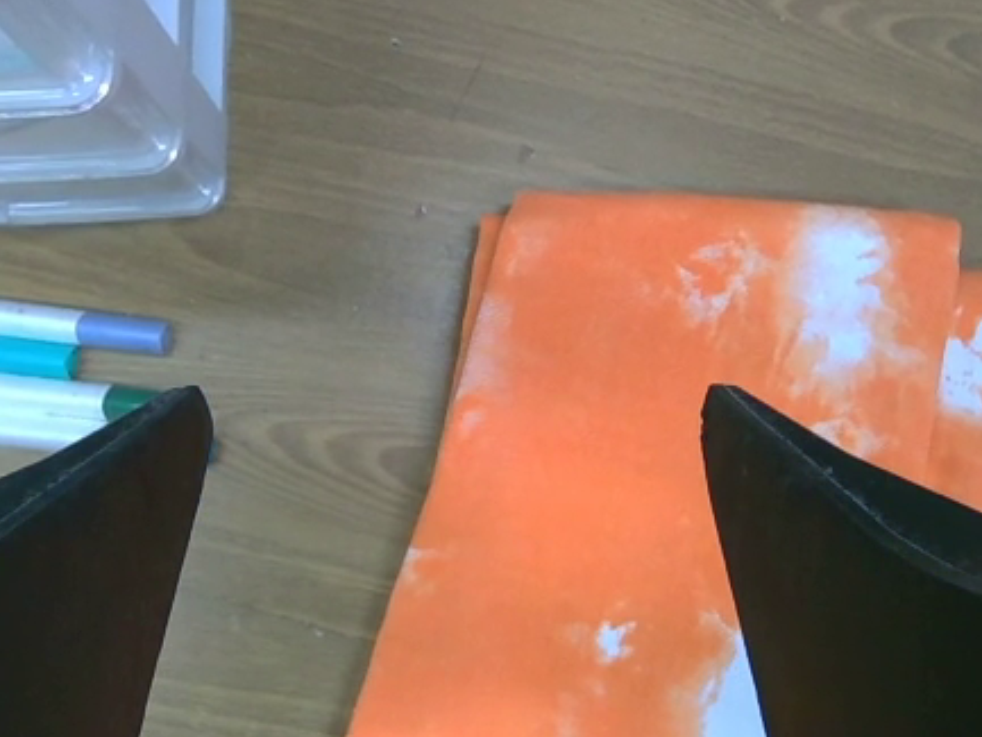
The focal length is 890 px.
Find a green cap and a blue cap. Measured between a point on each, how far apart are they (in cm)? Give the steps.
Green cap: at (5, 354), depth ~ 31.3 cm
Blue cap: at (100, 329), depth ~ 31.9 cm
Offset across the image ~ 3.3 cm
Depth offset = 31.9 - 31.3 = 0.6 cm
Total distance = sqrt(offset across the image**2 + depth offset**2) = sqrt(3.3**2 + 0.6**2) = 3.4 cm
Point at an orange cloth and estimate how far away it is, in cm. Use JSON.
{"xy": [559, 681], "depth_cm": 31.0}
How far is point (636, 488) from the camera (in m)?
0.312
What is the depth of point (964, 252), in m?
0.364
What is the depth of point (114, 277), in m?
0.330
